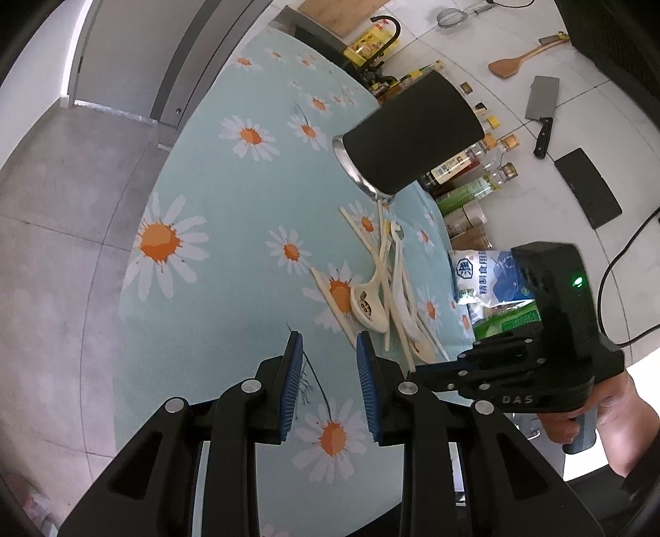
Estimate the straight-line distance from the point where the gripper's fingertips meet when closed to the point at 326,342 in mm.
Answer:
39

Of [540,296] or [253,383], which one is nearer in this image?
[253,383]

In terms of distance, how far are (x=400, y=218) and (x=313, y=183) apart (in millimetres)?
157

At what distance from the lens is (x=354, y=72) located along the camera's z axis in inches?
29.82

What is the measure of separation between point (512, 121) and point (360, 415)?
2.299ft

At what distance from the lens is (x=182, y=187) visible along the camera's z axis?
0.133m

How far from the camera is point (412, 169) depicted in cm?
27.4

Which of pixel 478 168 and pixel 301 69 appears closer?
pixel 301 69

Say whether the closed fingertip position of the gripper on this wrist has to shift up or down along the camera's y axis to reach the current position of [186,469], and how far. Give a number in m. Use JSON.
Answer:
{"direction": "down", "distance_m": 0.020}

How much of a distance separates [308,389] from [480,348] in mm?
155

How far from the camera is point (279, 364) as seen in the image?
0.092m

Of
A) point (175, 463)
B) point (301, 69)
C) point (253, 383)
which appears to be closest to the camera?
point (175, 463)

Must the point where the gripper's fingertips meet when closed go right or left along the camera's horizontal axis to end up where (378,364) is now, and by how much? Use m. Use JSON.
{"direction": "right", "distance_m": 0.019}

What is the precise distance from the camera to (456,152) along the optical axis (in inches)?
9.88

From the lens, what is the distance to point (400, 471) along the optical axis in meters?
0.163

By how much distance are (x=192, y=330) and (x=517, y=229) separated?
1.824 feet

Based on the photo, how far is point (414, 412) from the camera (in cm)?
6.6

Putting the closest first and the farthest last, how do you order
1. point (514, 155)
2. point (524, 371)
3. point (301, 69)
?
point (524, 371) < point (301, 69) < point (514, 155)

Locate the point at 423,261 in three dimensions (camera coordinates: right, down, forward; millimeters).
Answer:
(126, -21, 337)

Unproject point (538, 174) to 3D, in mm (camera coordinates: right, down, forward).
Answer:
(444, -218, 379)

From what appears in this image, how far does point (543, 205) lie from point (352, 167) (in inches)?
16.39

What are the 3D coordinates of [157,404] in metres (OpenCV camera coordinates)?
(-0.078, 0.058, 0.084)

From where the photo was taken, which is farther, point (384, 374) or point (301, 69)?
point (301, 69)

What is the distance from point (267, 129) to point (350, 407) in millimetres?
250

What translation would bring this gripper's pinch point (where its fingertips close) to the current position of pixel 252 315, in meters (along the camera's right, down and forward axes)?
(-0.045, -0.012, 0.008)

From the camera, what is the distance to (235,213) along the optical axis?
15.6 centimetres

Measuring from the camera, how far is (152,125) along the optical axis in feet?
3.189
